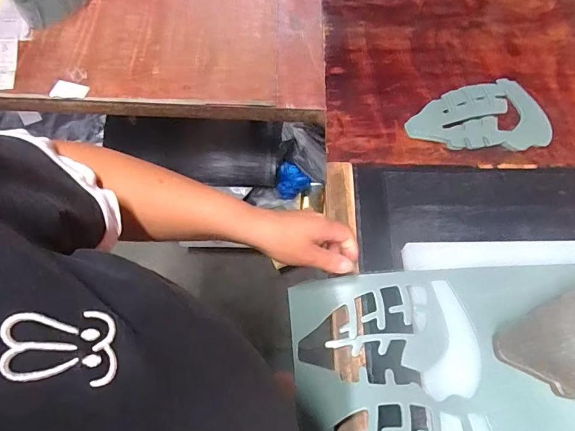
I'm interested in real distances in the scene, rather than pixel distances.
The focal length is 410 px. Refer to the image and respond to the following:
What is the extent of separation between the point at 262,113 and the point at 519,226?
54.3 cm

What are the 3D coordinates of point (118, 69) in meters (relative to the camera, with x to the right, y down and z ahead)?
(-0.377, -0.326, 0.902)

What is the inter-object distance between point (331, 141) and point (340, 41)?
0.650 feet

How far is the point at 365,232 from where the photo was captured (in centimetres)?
51.1

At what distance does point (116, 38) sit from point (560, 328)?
999 mm

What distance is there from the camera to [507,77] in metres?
0.614

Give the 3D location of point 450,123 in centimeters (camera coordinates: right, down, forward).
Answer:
(22.9, -13.0, 57.5)

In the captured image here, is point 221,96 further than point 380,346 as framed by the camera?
Yes

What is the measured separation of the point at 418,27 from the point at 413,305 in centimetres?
48.3

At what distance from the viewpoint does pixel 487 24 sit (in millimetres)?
681

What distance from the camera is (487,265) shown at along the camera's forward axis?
46.1 centimetres

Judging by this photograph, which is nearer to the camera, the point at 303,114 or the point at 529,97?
the point at 529,97

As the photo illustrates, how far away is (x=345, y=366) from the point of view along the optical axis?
1.366 feet

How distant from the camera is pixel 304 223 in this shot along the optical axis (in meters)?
0.403

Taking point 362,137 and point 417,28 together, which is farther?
point 417,28

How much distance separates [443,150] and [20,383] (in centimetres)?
54.9

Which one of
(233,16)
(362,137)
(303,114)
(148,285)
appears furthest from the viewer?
(233,16)

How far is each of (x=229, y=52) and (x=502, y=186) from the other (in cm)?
65.9

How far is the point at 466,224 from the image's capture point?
1.678 feet

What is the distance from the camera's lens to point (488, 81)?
0.615 meters

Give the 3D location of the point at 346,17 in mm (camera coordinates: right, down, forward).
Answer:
(100, -336, 690)

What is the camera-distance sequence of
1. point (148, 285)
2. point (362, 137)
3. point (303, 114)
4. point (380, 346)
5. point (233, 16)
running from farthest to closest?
point (233, 16) > point (303, 114) > point (362, 137) > point (380, 346) > point (148, 285)

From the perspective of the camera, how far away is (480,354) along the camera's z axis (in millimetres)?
418
